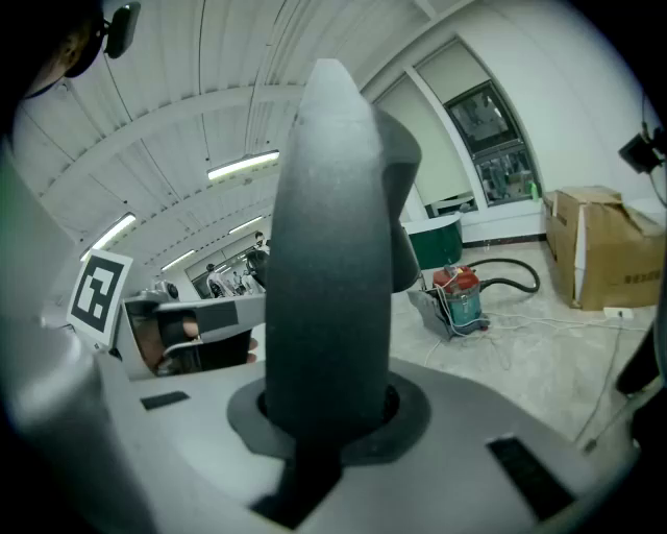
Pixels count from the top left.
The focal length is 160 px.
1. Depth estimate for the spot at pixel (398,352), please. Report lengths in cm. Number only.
101
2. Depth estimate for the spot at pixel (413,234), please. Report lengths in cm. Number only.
173
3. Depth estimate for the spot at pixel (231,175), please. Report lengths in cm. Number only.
244
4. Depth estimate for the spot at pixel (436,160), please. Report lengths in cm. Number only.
164
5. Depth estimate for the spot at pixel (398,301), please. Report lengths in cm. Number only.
158
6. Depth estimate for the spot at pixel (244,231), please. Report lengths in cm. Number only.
528
